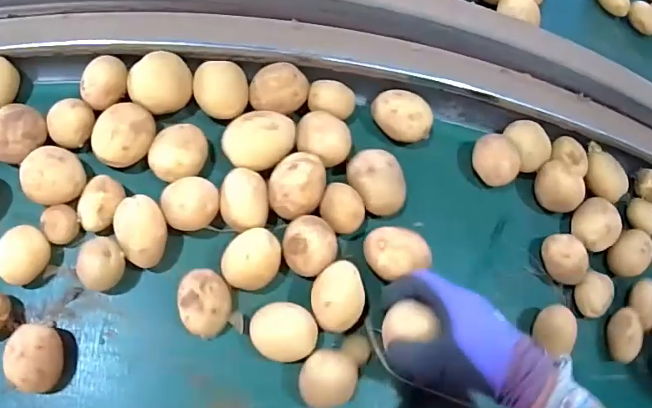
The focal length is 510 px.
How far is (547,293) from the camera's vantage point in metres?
0.517

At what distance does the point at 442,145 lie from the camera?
1.773 ft

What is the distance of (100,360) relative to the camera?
0.411 m

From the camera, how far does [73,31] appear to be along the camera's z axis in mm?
451

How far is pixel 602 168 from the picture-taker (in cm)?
54.1

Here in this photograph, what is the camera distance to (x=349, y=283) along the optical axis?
1.375 feet

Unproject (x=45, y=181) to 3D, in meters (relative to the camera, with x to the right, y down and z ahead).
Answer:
(-0.246, -0.031, 0.412)

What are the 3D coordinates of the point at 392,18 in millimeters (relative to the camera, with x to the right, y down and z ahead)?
(73, -187, 490)

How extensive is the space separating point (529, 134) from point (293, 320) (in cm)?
32.4

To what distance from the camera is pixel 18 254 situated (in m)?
0.391

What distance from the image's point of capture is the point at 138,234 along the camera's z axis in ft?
1.329

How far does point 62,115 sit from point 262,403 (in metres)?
0.330

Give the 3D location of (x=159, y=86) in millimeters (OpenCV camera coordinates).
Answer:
(-149, -116, 462)

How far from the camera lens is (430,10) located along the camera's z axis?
483mm
